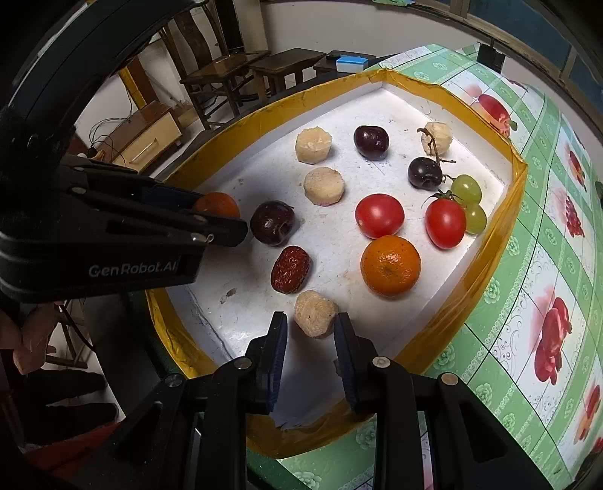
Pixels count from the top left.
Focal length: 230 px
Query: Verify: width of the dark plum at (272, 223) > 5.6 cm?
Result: no
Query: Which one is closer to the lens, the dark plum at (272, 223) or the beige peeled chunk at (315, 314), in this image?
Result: the beige peeled chunk
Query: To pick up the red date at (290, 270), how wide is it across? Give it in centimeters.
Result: 2.1 cm
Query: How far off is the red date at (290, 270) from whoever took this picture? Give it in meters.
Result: 0.135 m
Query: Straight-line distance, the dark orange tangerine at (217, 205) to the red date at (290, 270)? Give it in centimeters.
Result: 6.6 cm
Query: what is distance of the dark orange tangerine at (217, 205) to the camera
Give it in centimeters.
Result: 14.4 cm
